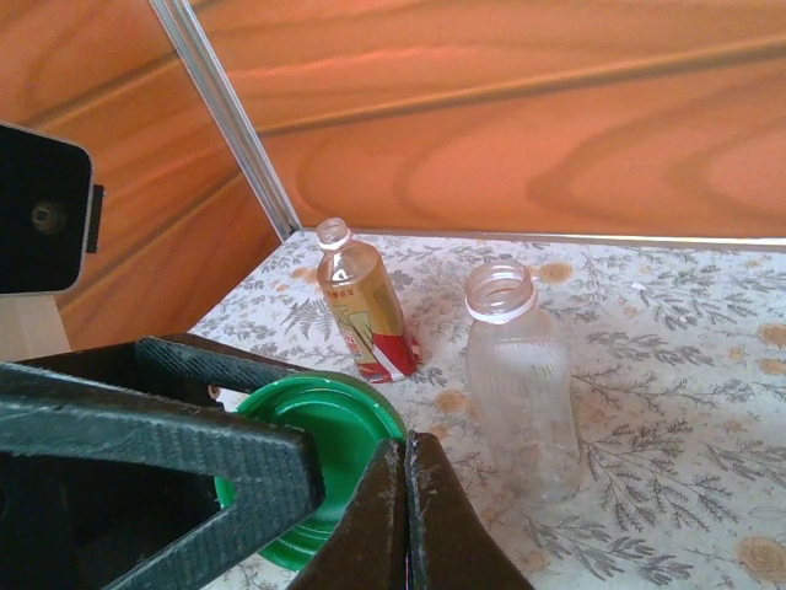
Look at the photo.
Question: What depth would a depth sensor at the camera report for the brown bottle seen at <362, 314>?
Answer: ~0.454 m

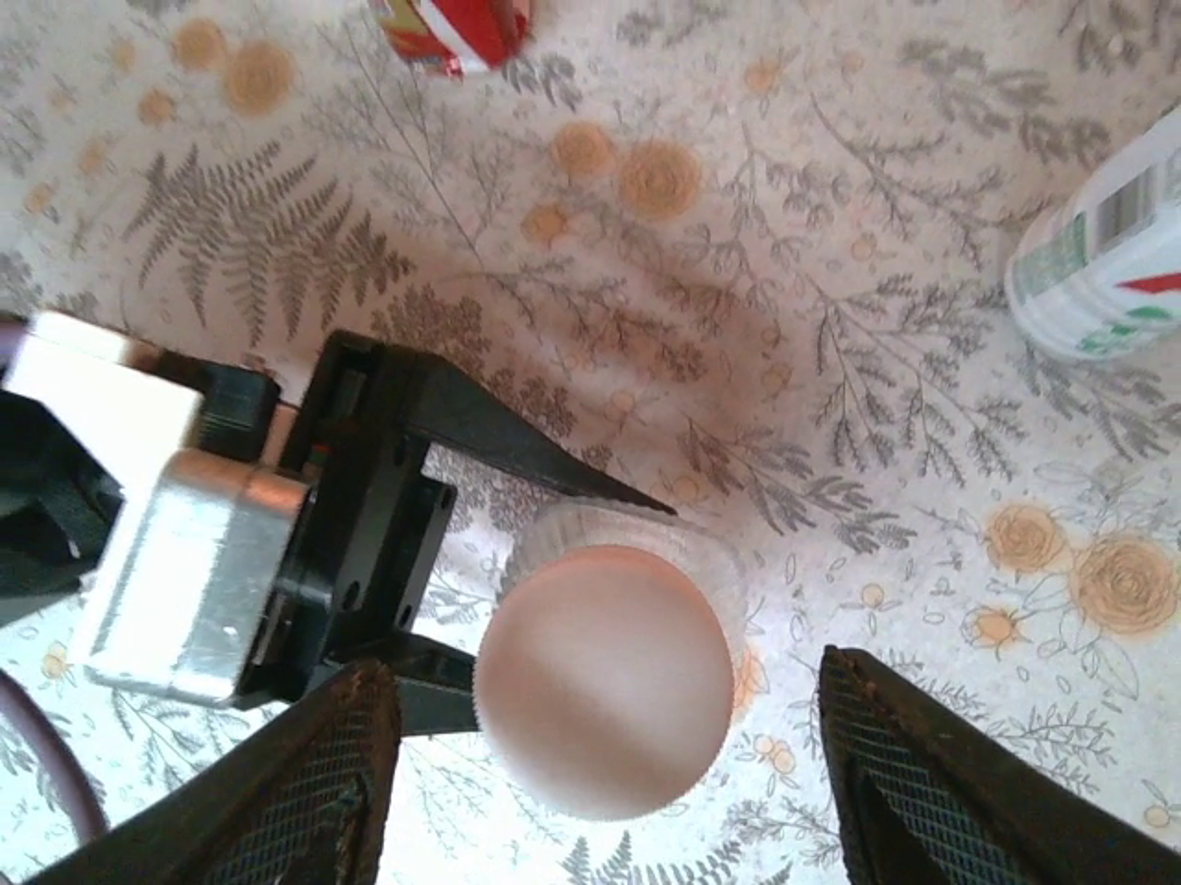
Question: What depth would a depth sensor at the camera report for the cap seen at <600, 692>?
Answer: ~0.106 m

